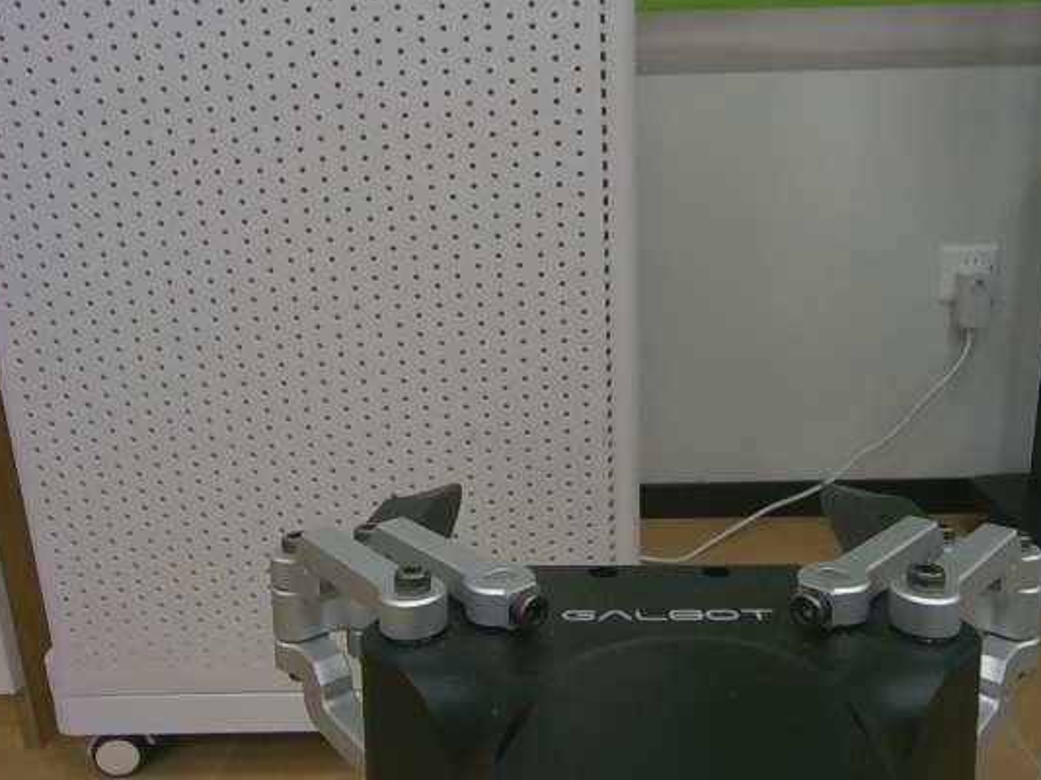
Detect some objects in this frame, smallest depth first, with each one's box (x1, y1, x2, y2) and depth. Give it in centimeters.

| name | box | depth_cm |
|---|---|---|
| white power plug | [951, 273, 996, 332] | 113.1 |
| white wall socket | [940, 244, 1000, 302] | 114.4 |

